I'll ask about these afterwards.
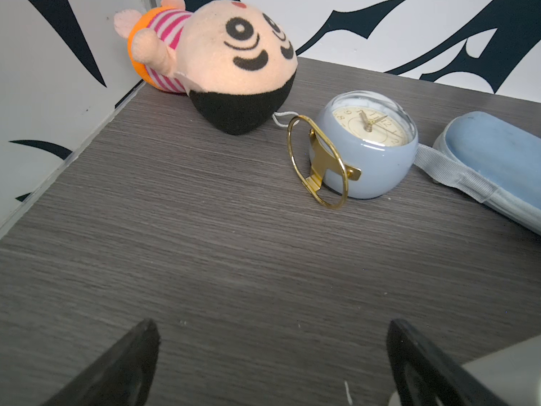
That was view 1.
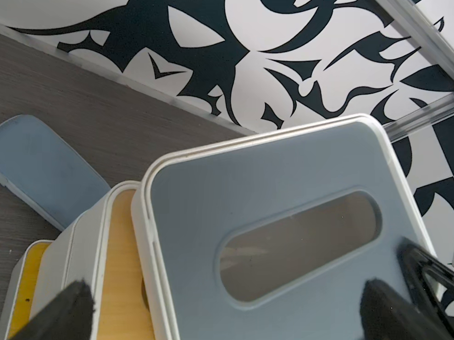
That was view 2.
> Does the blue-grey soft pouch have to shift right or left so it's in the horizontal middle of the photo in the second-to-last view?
left
